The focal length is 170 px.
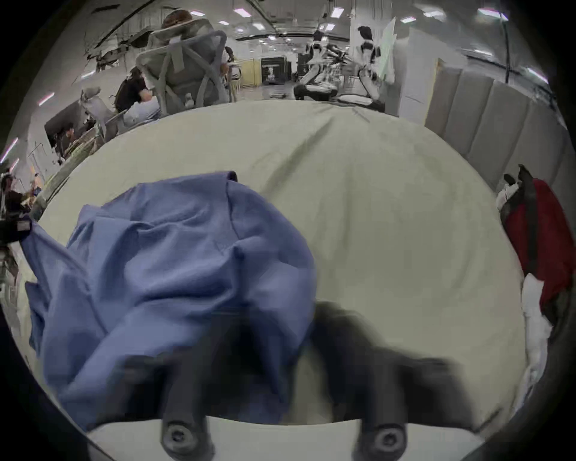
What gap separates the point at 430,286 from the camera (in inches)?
4.34

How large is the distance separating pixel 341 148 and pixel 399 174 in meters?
0.101

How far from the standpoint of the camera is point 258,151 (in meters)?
0.239

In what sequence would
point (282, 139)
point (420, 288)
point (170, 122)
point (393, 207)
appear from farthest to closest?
point (170, 122), point (282, 139), point (393, 207), point (420, 288)

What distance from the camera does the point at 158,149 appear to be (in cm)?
29.4

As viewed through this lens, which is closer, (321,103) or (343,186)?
(343,186)

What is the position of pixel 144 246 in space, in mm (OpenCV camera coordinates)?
(-127, 14, 116)

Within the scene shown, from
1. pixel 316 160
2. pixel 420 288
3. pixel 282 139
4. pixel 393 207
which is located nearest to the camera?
pixel 420 288

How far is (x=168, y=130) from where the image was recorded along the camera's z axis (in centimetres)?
39.4

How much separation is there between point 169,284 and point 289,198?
13.1cm

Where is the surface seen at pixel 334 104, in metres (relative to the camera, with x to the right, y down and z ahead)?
(0.183, -0.496, 0.537)

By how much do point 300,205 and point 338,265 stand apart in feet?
0.230

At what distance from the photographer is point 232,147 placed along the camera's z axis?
252 millimetres

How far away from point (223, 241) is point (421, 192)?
0.249m

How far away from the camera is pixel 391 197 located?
0.177 meters

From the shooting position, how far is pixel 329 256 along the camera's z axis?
13.1cm

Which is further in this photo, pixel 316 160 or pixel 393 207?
pixel 316 160

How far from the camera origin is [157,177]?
210mm

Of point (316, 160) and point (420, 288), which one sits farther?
point (316, 160)

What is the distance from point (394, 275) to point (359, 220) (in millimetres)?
61

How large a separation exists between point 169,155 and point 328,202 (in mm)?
308

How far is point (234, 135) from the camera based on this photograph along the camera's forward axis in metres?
0.291

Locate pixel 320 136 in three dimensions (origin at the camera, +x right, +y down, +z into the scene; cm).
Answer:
(5.9, -17.3, 28.0)
